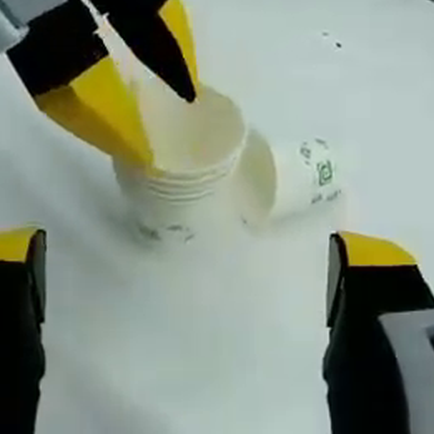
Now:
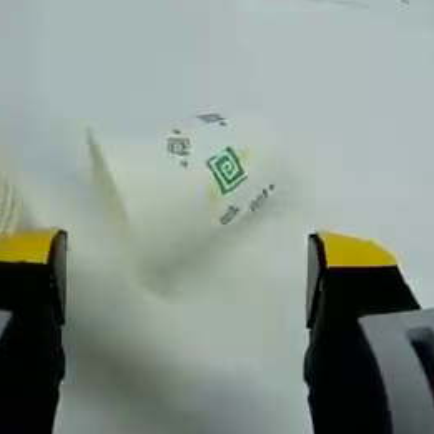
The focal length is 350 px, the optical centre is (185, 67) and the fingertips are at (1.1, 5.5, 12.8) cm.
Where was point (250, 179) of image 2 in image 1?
[333, 183]
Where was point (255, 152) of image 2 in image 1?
[339, 168]
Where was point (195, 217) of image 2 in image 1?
[301, 194]
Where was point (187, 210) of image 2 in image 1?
[299, 189]
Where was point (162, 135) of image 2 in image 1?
[297, 142]
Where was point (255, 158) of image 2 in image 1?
[339, 172]
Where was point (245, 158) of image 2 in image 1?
[335, 170]
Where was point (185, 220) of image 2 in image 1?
[297, 195]
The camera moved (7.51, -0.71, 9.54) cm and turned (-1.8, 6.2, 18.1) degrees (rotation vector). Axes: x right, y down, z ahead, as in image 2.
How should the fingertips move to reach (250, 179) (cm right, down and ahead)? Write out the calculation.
Match in image 1: (333, 183)
Lens distortion: too large to triangulate
Depth by eye ~ 15.0 cm
Right of the camera ~ 3.0 cm
Down from the camera ~ 5.1 cm
From the fingertips = (right, down, depth) - fingertips = (3.0, 5.1, 15.0) - (1.1, 5.5, 12.8) = (1.9, -0.4, 2.2) cm
Between the fingers? no
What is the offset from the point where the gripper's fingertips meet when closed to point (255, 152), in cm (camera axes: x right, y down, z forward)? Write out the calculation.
Match in image 1: (339, 168)
Lens distortion: too large to triangulate
Depth by eye ~ 15.6 cm
Right of the camera = (x - centre x) * depth / focal length = (255 - 185) * 15.6 / 350 = 3.1 cm
Down from the camera = (y - centre y) * depth / focal length = (152 - 67) * 15.6 / 350 = 3.8 cm
From the fingertips = (right, down, depth) - fingertips = (3.1, 3.8, 15.6) - (1.1, 5.5, 12.8) = (2.0, -1.7, 2.8) cm
Between the fingers? no
